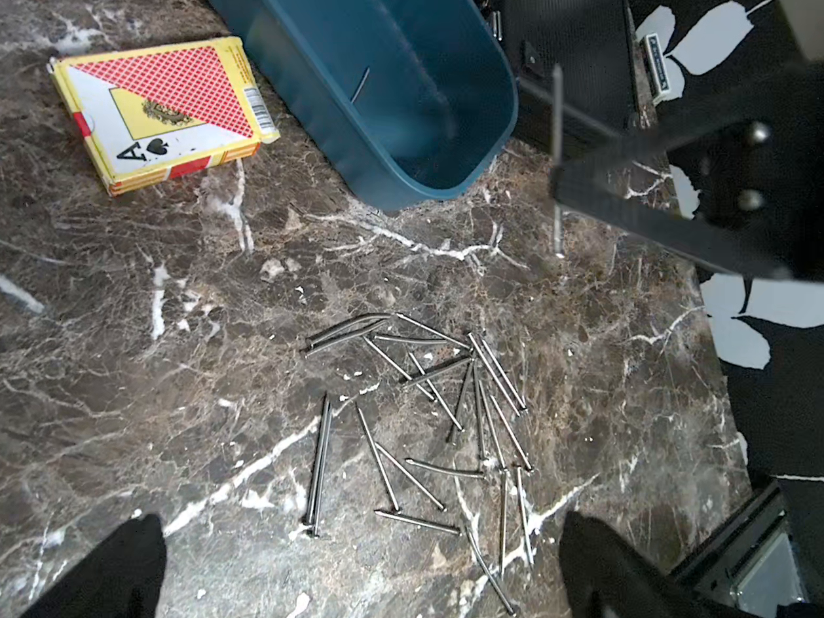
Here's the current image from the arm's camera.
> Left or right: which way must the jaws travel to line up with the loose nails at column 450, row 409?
Right.
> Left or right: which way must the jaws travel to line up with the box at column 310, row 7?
Left.
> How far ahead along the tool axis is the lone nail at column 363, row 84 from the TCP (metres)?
0.319 m.
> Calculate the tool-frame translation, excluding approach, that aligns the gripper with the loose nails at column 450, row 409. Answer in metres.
Right 0.068 m and down 0.147 m.
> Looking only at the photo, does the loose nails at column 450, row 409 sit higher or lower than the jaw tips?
Higher.
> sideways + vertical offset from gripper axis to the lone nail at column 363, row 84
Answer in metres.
Left 0.001 m and up 0.065 m.
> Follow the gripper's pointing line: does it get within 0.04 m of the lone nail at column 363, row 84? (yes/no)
No.
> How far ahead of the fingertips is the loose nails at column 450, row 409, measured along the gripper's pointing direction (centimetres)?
20.5 cm.
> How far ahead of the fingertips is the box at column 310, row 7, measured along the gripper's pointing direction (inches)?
12.9 in.
